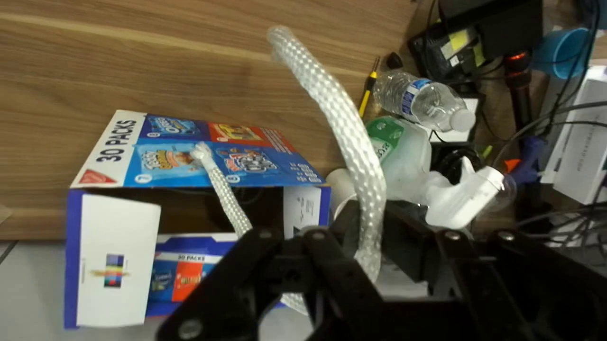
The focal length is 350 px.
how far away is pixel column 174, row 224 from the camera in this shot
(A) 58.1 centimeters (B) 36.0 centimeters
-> A
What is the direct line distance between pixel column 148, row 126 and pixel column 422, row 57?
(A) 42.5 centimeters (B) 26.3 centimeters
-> A
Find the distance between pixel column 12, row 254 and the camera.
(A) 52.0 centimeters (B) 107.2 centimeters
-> A
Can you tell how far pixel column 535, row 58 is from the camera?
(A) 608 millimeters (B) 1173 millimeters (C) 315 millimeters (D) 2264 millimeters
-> A
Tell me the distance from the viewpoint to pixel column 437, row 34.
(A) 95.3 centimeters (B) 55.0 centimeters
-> B
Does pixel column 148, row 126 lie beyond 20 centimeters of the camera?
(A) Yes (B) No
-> A
